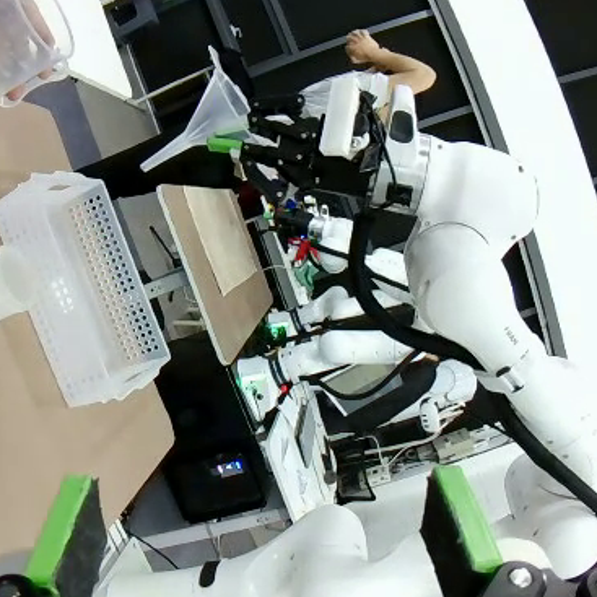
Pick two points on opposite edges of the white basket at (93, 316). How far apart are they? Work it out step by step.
True span: about 29.1 cm
Opposite edges: (38, 174), (123, 396)
Span in the image = sqrt((123 - 38)^2 + (396 - 174)^2) = 238 px
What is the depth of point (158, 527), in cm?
263.2
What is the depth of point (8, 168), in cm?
71.9
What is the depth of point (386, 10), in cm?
416.1
